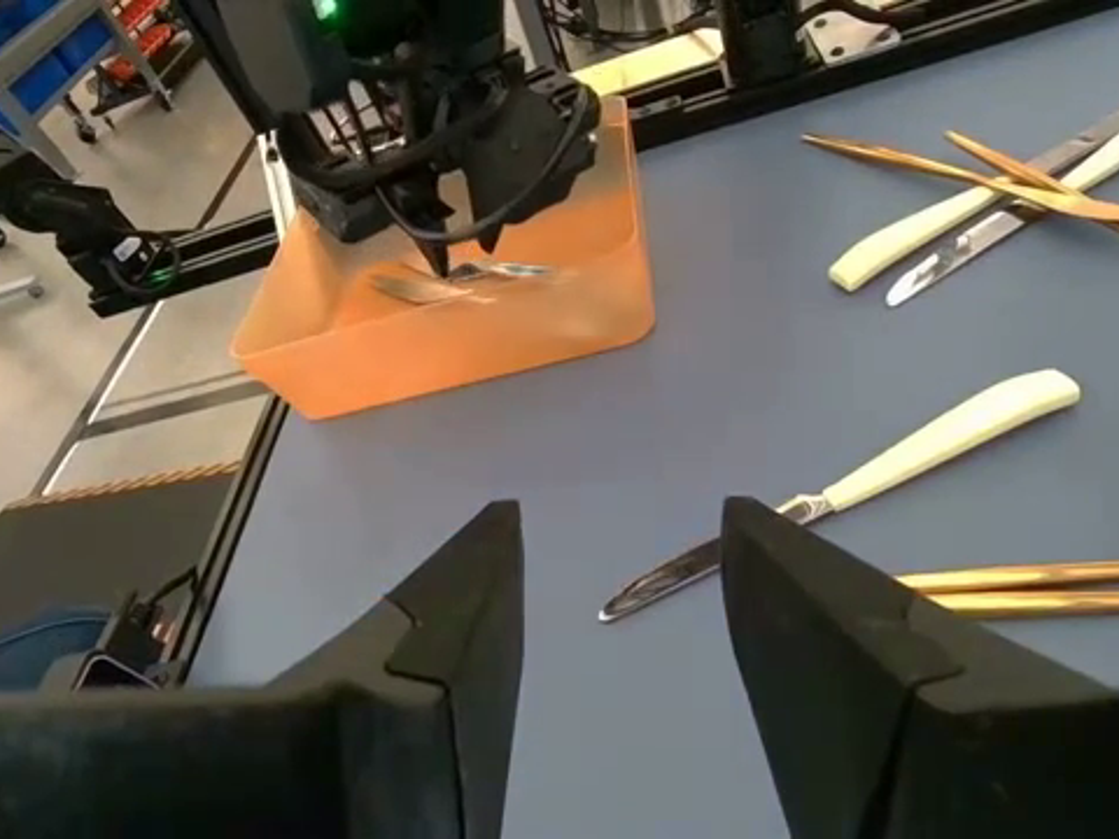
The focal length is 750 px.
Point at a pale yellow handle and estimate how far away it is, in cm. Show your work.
Location: (1043, 392)
Opposite edges: (824, 490), (1070, 378)
Size in the image = √((1070 − 824)² + (490 − 378)²) = 270 px
Real size ≈ 10.7 cm
Depth = focal length × real size / size in the image = 750 × 10.7 / 270 = 29.7 cm
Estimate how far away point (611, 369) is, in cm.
42.3
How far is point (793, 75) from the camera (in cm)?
53.3
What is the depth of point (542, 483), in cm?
38.4
